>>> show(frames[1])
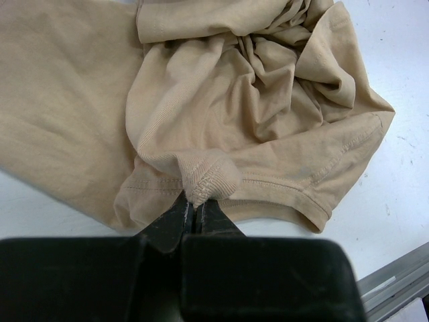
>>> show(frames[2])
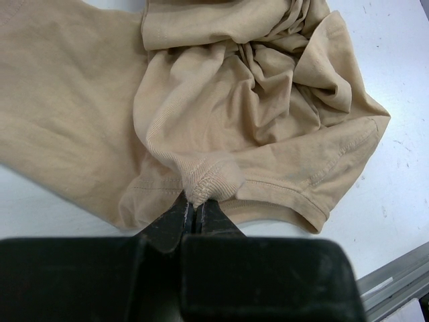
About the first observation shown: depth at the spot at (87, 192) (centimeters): 20.4
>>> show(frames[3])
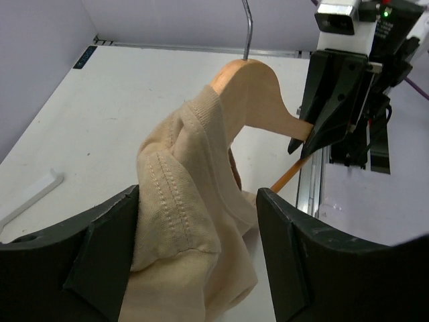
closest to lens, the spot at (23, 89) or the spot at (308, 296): spot at (308, 296)
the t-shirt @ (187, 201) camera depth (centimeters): 13.3
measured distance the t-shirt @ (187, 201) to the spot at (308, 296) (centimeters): 7.4
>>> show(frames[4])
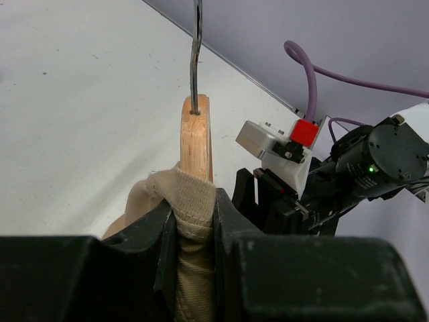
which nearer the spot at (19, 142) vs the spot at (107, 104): spot at (19, 142)
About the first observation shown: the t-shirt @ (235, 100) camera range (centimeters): 26.2
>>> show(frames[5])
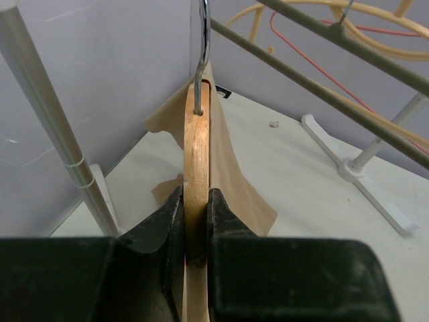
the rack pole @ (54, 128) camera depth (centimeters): 21.9
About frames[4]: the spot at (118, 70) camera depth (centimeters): 56.7
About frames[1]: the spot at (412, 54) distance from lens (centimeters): 43.2
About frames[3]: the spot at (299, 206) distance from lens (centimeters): 50.3
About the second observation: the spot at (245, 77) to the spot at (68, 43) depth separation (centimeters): 3.7
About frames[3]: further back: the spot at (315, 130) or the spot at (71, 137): spot at (71, 137)
